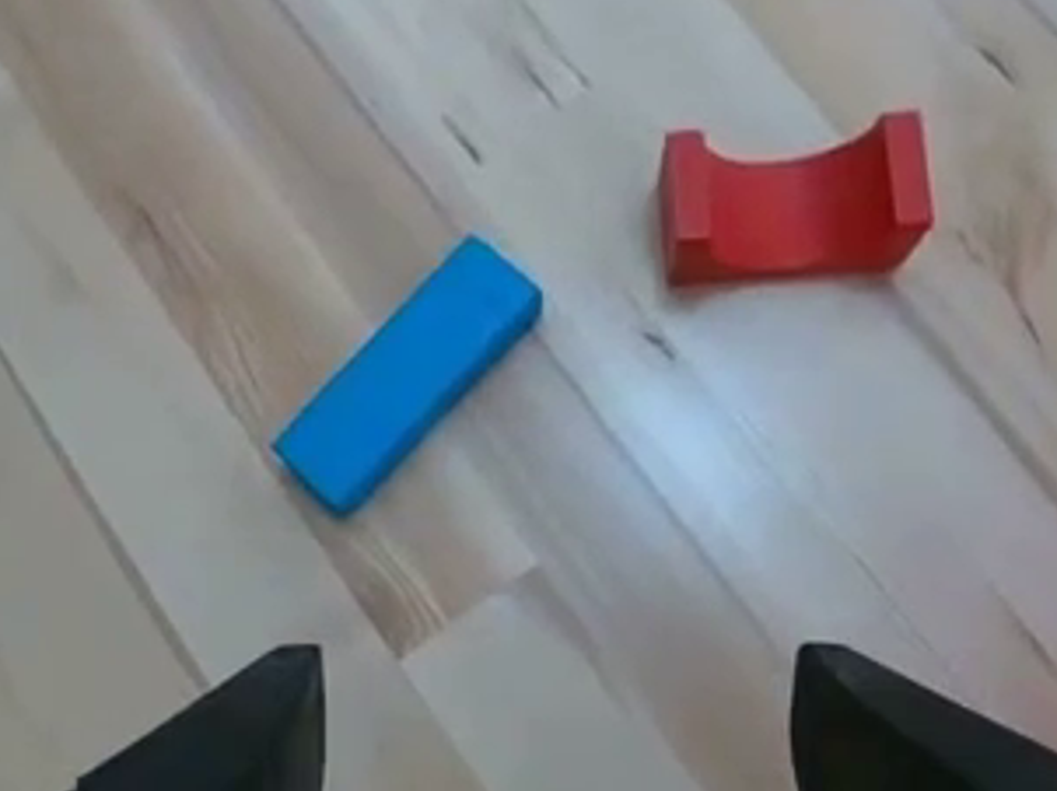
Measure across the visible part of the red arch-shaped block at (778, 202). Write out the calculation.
Real span ~ 6.3 cm
Opposite edges: (660, 213), (932, 189)
Apparent span = sqrt((932 - 660)**2 + (213 - 189)**2) = 273 px
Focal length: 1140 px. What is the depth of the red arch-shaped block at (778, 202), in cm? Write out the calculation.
Distance = focal length * real span / apparent span = 1140 * 6.3 / 273 = 26.3 cm
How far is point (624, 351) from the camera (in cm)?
29.6
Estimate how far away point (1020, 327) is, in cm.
28.7
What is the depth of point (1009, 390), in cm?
28.4
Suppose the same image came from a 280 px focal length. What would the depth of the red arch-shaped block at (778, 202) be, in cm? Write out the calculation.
Distance = focal length * real span / apparent span = 280 * 6.3 / 273 = 6.5 cm
